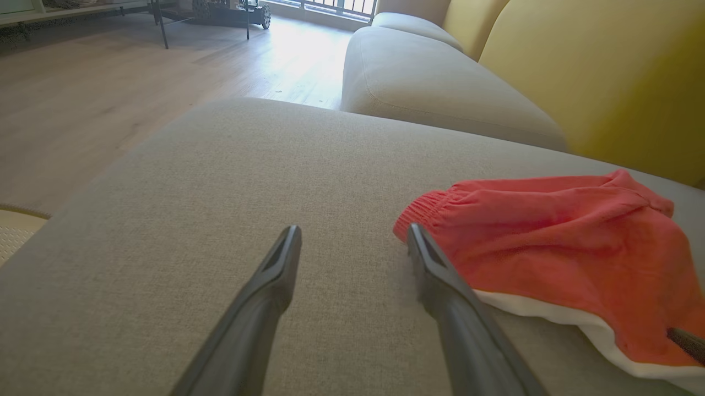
> Give me the direct distance from the surface at 576,381 to the surface at 529,79.
A. 0.687 meters
B. 1.121 meters
B. 1.121 meters
> depth from camera for the yellow backrest near 606,72
A. 0.649 meters
B. 0.915 meters
C. 0.460 meters
A. 0.649 meters
> Estimate the extra distance from the camera to the surface at 529,79 compared with the surface at 576,381.
A. 0.178 meters
B. 0.378 meters
C. 0.804 meters
D. 0.084 meters
C. 0.804 meters
